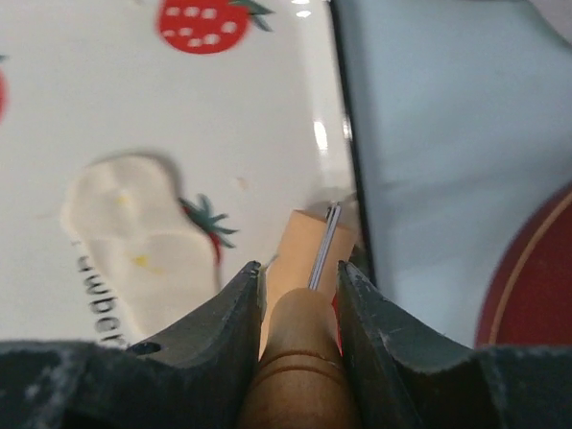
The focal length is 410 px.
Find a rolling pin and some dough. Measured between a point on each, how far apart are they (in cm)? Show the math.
Rolling pin: pixel (298, 415), depth ~ 7.5 cm
Dough: pixel (149, 250), depth ~ 23.4 cm
Gap in the image plane ~ 8.8 cm
Depth gap = 23.4 - 7.5 = 15.9 cm
Total distance = sqrt(gap in the image plane**2 + depth gap**2) = sqrt(8.8**2 + 15.9**2) = 18.2 cm
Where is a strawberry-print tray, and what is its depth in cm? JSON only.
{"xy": [53, 81], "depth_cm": 21.6}
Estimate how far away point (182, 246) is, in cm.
24.0
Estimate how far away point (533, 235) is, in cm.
27.4
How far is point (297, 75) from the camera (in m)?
0.245
